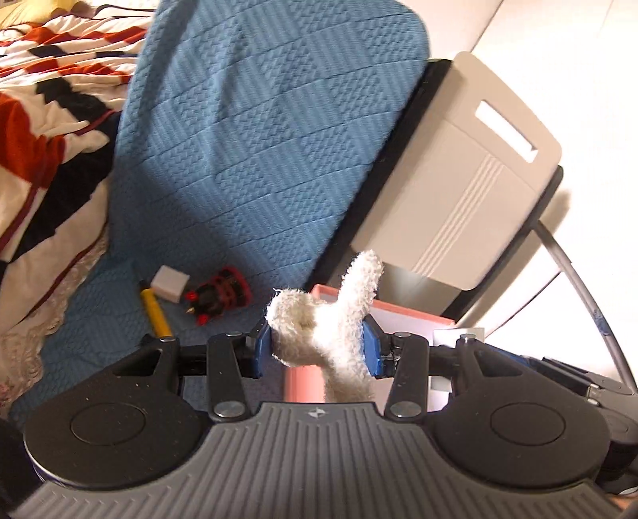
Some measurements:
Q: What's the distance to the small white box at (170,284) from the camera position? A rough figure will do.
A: 0.44 m
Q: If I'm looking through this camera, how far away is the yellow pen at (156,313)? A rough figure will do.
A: 0.40 m
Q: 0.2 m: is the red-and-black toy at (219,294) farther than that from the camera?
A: Yep
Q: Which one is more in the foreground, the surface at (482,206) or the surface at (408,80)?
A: The surface at (408,80)
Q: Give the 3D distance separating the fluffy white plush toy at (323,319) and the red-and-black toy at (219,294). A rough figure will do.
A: 0.35 m
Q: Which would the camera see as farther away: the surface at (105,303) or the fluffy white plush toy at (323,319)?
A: The surface at (105,303)
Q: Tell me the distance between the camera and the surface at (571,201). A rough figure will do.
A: 0.49 m
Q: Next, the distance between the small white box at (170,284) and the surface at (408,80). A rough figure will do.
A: 0.46 m
